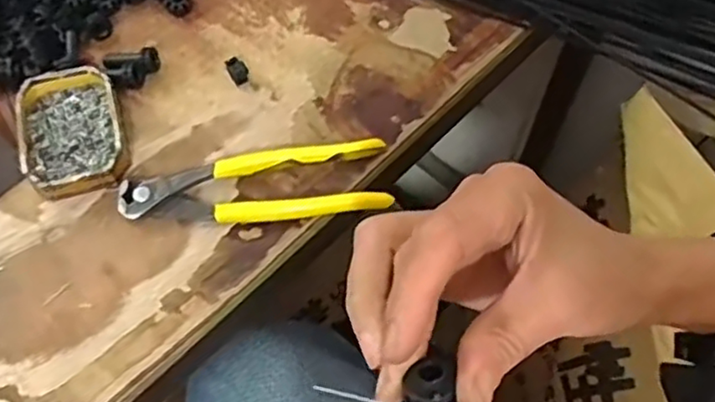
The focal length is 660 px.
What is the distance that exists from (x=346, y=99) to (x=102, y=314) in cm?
20.9

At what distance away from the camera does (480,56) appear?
18.82 inches

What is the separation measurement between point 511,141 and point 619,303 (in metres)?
0.719

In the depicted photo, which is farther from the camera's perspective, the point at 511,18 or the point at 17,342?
the point at 511,18

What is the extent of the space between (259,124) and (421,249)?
259 millimetres

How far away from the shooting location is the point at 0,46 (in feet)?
1.529

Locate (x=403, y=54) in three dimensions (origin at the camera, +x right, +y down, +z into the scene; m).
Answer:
(0.033, -0.107, 0.477)

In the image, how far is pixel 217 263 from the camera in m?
0.397

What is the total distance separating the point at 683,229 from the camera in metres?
0.461

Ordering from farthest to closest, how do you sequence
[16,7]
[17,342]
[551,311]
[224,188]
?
[16,7] > [224,188] > [17,342] > [551,311]

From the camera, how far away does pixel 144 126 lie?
1.469ft

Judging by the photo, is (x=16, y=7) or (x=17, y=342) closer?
(x=17, y=342)

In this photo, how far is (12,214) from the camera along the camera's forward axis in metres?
0.414

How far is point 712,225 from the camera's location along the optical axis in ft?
1.475

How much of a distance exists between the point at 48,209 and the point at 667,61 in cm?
44.0

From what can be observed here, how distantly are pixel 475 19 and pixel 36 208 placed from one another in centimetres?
33.2

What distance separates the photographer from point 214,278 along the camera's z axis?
391 mm

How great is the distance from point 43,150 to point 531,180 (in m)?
0.322

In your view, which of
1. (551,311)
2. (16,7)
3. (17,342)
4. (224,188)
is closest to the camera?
(551,311)

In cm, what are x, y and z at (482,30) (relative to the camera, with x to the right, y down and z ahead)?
(9.3, -12.6, 48.6)

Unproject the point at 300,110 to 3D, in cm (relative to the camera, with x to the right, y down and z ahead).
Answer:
(-3.9, -6.2, 45.1)

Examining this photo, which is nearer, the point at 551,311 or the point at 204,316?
the point at 551,311

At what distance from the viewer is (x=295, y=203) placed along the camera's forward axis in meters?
0.406
